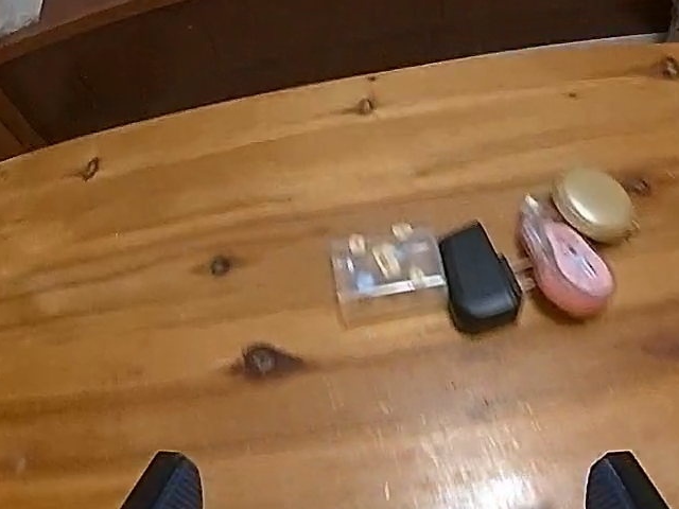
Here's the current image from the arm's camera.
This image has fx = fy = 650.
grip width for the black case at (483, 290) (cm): 3.5
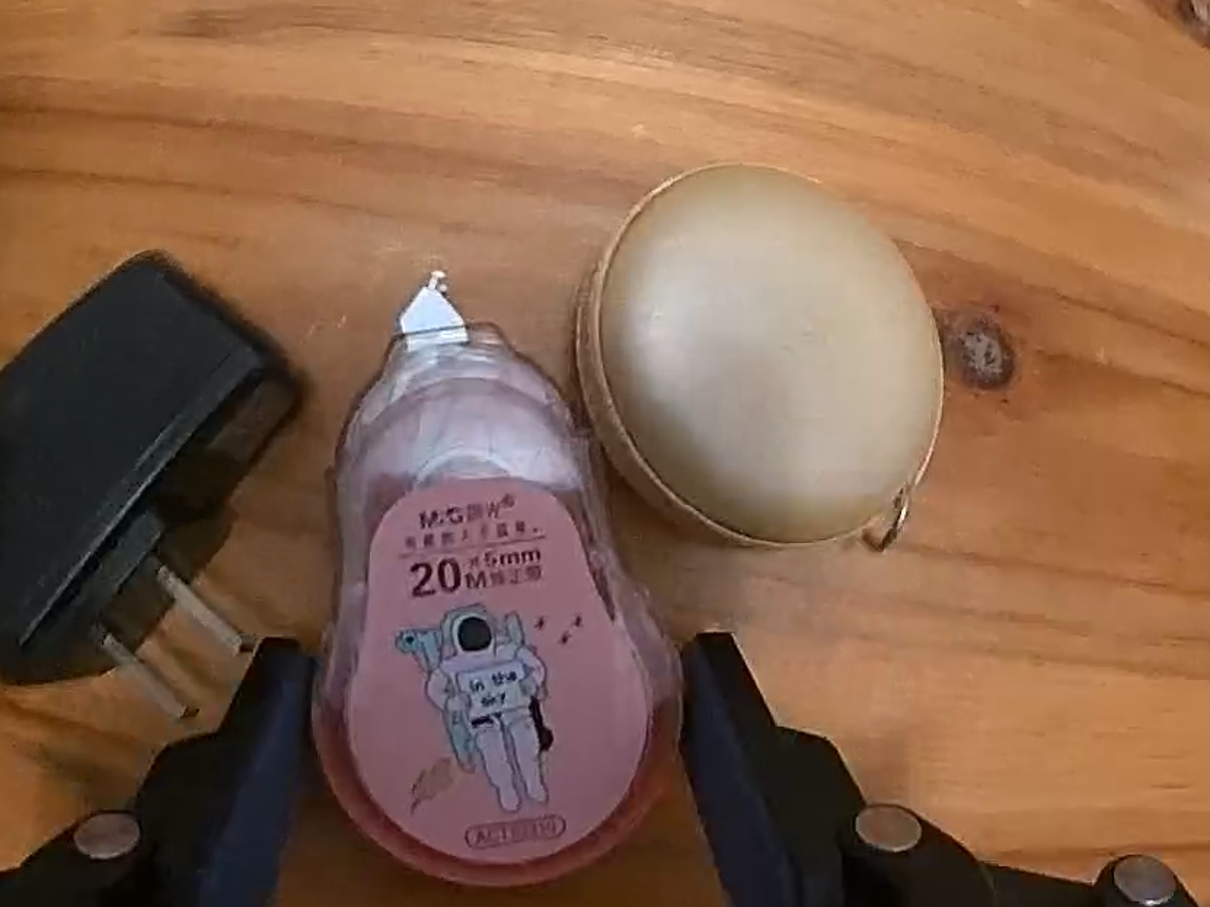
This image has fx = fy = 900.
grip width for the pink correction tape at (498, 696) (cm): 3.6
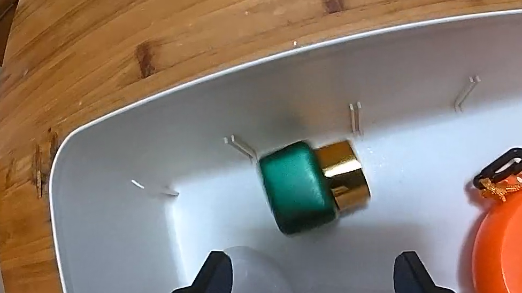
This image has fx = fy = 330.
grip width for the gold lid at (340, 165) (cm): 1.7
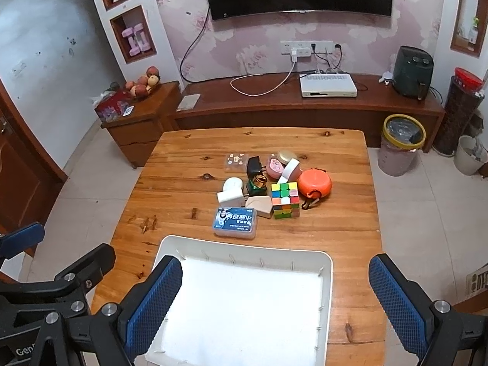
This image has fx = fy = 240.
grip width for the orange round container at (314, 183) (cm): 7.4
